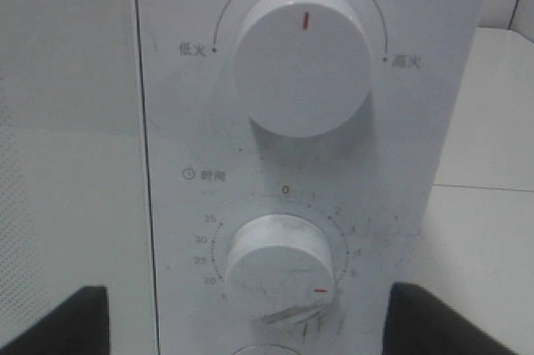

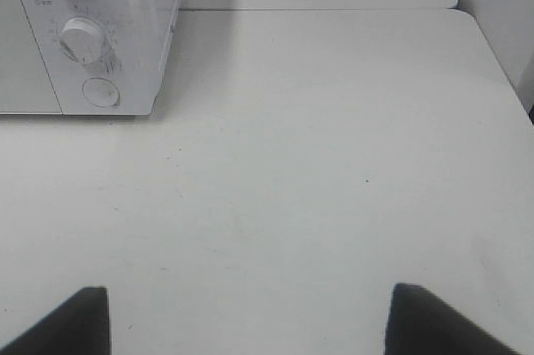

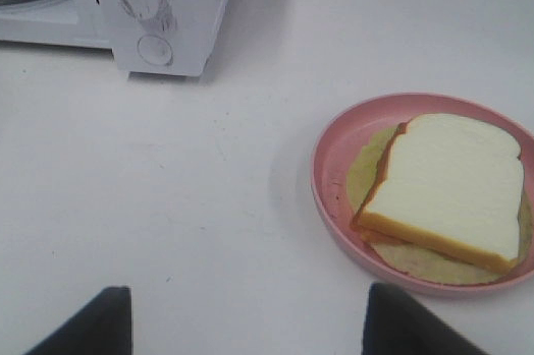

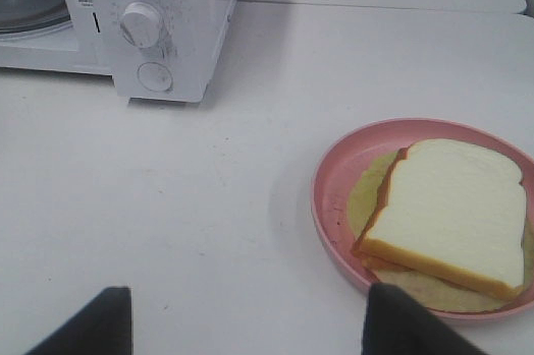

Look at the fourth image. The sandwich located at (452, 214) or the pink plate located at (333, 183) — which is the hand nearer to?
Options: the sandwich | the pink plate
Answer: the sandwich
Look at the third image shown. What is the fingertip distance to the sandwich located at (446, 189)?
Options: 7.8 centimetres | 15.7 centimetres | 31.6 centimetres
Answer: 31.6 centimetres
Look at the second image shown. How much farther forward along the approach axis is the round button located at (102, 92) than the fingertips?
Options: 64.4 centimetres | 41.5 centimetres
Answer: 41.5 centimetres
